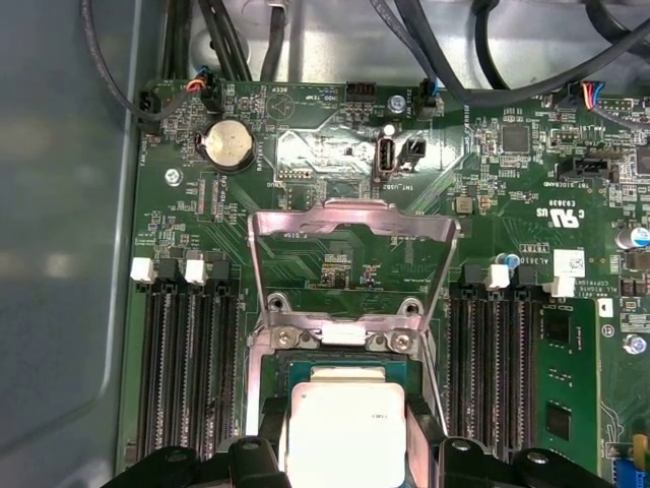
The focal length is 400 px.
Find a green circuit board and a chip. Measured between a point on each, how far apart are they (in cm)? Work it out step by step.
Green circuit board: at (485, 173), depth ≈ 17.2 cm
Chip: at (515, 136), depth ≈ 17.2 cm
Difference in the image plane ≈ 2.1 cm
Depth difference = 17.2 - 17.2 = 0.0 cm
Straight-line distance = √(difference in the image plane² + depth difference²) = √(2.1² + 0.0²) = 2.1 cm
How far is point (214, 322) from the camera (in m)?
0.164
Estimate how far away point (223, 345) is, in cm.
16.4
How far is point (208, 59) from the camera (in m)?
0.192
